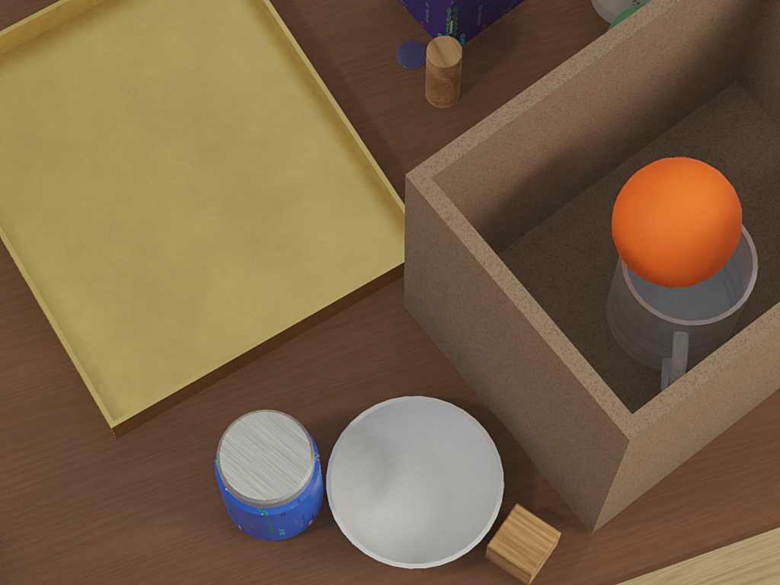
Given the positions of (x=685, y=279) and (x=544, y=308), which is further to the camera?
(x=544, y=308)

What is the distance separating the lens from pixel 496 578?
4.110ft

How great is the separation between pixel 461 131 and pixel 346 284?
141 mm

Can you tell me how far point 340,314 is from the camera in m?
1.316

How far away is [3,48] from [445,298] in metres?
0.394

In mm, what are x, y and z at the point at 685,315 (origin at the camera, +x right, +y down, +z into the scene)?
(200, 16, 1308)

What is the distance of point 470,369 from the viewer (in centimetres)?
126.9

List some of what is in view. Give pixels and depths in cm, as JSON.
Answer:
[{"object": "jar", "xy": [270, 474], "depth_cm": 118.0}, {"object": "coin", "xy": [411, 55], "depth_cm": 138.2}]

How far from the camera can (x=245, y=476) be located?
3.869 ft

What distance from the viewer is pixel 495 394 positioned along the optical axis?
1252 millimetres

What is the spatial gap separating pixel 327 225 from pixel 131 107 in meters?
0.166

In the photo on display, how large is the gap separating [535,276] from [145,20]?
1.110 feet

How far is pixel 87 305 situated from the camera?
4.317 ft

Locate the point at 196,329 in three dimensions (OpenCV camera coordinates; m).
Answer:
(-0.131, 0.025, 1.310)

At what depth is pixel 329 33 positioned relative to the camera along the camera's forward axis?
1391mm

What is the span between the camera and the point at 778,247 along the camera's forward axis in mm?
1329

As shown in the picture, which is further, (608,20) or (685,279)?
(608,20)
